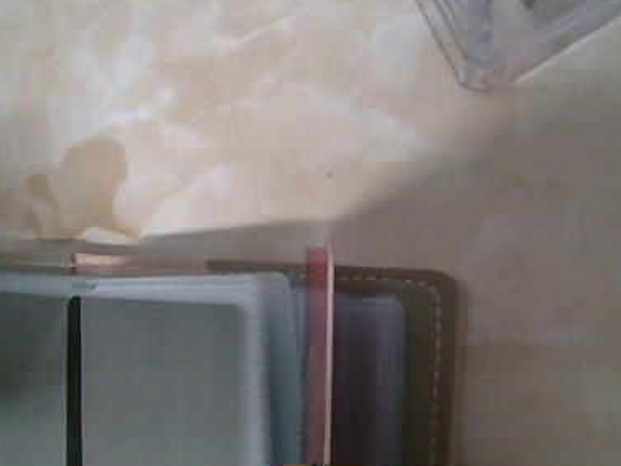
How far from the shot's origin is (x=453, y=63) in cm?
12.3

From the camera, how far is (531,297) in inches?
4.46

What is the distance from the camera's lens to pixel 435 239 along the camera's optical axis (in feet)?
0.403

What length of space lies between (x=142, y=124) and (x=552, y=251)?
0.103m

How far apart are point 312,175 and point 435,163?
27mm

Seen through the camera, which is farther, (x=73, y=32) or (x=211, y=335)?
(x=73, y=32)

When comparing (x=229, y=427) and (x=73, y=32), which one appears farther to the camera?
(x=73, y=32)

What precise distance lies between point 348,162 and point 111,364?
68mm

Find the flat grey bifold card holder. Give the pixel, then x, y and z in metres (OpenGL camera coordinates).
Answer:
[158,419], at (-0.032, -0.039, -0.134)

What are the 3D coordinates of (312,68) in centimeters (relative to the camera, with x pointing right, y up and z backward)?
(0.0, 3.5, -13.9)

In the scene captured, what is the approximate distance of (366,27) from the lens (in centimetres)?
13.3

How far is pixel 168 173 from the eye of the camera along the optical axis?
0.158m

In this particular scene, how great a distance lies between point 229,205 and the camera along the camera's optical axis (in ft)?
0.487

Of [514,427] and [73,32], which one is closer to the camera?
[514,427]

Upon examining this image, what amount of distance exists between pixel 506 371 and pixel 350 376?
29mm

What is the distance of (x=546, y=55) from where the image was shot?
114 millimetres

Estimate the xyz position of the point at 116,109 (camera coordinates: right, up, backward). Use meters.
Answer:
(-0.050, 0.032, -0.169)

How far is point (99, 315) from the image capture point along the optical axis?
14.5cm
